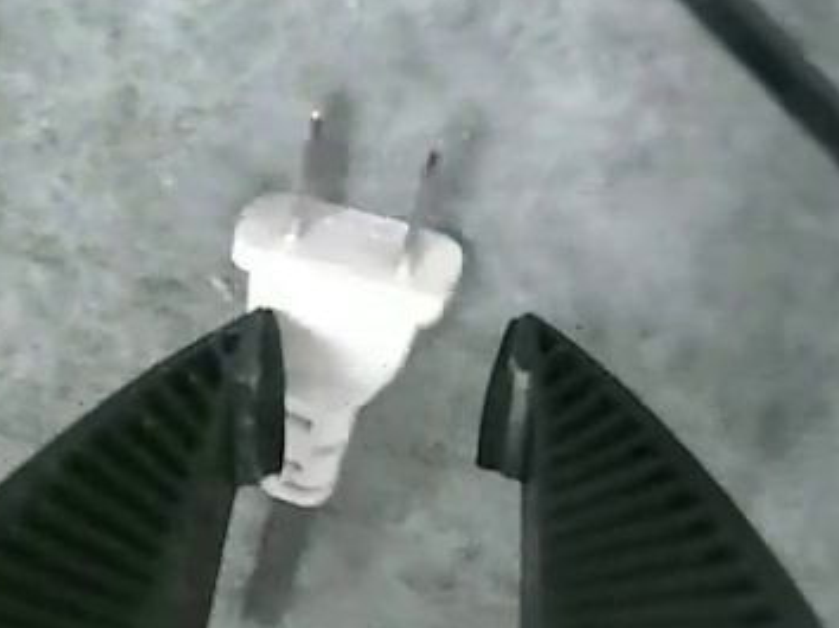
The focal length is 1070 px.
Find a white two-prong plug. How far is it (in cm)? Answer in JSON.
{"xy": [356, 283], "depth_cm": 12.0}
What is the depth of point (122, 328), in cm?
13.1
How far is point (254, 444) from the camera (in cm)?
11.3
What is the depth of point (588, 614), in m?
0.09
